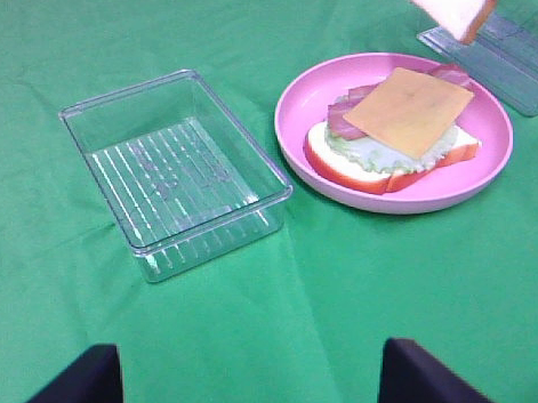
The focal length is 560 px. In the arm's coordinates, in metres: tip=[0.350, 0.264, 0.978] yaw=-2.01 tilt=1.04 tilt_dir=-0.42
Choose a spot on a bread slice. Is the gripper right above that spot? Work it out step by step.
Bread slice: pixel (335, 166)
Where the gripper would land: below the picture
Gap right in the picture: about 0.076 m
Gap up in the picture: about 0.300 m
Picture right, in the arm's axes = (cos(yaw), sin(yaw)) = (cos(-2.01), sin(-2.01)) = (-0.425, -0.905)
Picture up, in the arm's axes = (-sin(yaw), cos(yaw)) = (0.905, -0.425)
Move = gap right * picture right + gap up * picture up = 0.076 * (-0.425, -0.905) + 0.300 * (0.905, -0.425) = (0.239, -0.196) m
New position = tip + move = (0.350, 0.264) + (0.239, -0.196) = (0.589, 0.068) m
Distance to move = sqrt(0.239^2 + (-0.196)^2) = 0.309 m
Lined up (within 0.02 m)? 0.309 >= 0.02, so no
